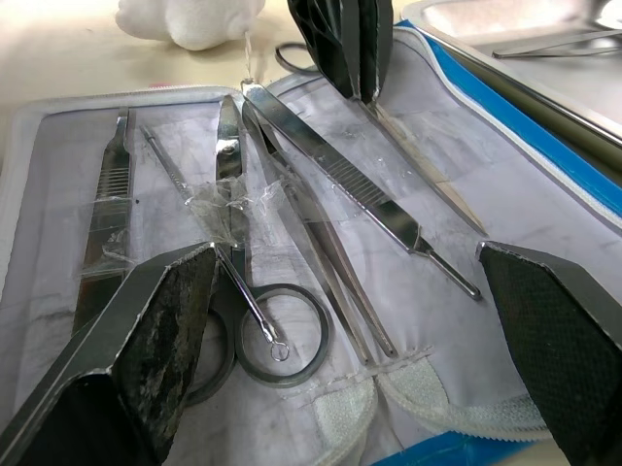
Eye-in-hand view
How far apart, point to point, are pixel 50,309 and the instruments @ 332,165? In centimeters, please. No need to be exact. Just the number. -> 9
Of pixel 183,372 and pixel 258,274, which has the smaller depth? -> pixel 183,372
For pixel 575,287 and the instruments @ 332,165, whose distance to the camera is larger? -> instruments @ 332,165
